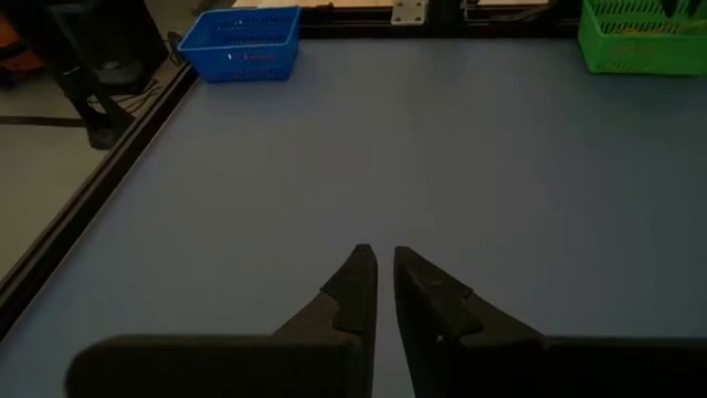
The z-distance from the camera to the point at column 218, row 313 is 28.7 cm.
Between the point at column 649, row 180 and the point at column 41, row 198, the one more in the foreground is the point at column 649, row 180.
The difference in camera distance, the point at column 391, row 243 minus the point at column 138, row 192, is -6.3 cm.
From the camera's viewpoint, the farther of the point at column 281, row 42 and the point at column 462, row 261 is the point at column 281, row 42.
